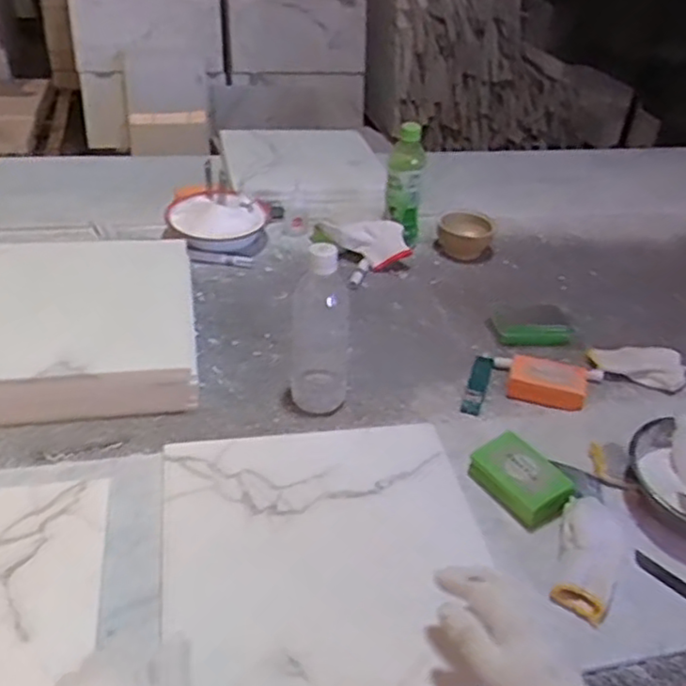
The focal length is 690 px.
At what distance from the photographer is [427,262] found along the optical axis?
1163 millimetres

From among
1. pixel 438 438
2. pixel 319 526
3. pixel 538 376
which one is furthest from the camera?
pixel 538 376

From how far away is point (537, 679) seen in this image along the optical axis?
486mm

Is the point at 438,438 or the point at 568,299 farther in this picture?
the point at 568,299

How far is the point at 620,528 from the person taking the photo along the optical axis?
27.29 inches

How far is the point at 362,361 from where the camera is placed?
2.936ft

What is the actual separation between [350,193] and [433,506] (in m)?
0.709

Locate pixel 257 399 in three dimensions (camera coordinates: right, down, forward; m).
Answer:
(-0.105, 0.069, 0.843)

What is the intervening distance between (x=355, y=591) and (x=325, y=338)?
11.34 inches

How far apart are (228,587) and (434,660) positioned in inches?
7.32

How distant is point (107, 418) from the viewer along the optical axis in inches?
31.13

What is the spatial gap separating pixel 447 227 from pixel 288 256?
0.277 m

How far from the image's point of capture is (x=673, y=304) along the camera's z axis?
1117 mm

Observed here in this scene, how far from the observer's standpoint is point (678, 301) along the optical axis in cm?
111.3

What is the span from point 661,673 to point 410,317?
1.838 feet

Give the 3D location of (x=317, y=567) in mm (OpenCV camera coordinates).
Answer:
(-24, 207, 640)

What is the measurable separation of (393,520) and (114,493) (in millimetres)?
276

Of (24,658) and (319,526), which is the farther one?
(319,526)

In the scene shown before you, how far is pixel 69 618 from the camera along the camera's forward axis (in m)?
0.576

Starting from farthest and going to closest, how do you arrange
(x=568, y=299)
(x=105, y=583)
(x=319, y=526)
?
(x=568, y=299) > (x=319, y=526) > (x=105, y=583)

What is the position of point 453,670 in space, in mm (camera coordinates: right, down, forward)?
(91, 269, 568)

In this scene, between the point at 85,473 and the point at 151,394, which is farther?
the point at 151,394

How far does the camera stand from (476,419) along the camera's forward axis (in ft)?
2.749
